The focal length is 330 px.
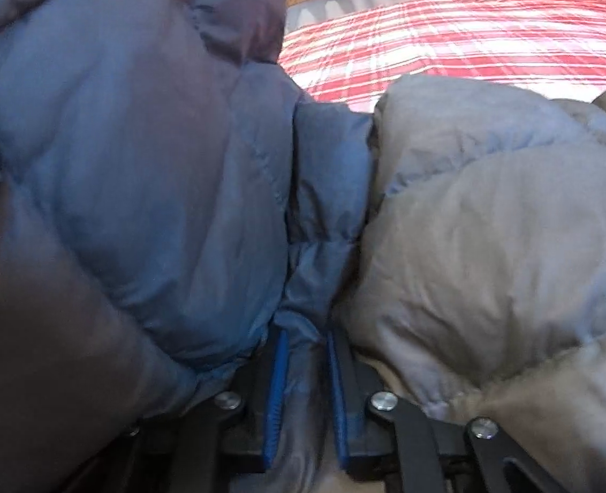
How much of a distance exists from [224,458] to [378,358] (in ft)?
0.182

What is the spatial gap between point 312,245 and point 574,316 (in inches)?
3.70

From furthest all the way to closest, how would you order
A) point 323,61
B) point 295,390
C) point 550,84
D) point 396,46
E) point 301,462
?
point 323,61
point 396,46
point 550,84
point 295,390
point 301,462

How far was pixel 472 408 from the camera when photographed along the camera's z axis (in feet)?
0.246

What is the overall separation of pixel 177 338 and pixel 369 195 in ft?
0.290

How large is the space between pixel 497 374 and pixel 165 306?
8.8 centimetres

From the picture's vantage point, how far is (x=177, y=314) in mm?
68

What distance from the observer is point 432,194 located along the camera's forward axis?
11.0cm

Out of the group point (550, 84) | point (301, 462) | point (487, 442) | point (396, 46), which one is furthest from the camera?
point (396, 46)

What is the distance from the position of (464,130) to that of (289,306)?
0.337ft

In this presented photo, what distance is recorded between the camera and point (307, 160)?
4.98 inches

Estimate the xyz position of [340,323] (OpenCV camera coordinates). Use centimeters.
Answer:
(1.3, 2.7, 11.3)

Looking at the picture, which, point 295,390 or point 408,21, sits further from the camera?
point 408,21

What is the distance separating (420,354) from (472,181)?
0.213 feet

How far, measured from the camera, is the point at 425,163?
0.386 feet

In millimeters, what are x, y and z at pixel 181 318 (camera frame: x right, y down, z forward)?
(-28, 16, 69)

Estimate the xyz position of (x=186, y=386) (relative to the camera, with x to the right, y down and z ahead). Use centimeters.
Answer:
(-3.1, 3.7, 7.7)

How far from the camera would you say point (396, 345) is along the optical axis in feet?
0.306

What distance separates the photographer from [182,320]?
0.229 ft

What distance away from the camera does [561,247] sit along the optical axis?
8.1cm

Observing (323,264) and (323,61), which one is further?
(323,61)

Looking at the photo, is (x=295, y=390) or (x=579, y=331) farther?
(x=295, y=390)

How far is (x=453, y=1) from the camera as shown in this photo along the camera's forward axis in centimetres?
65.4
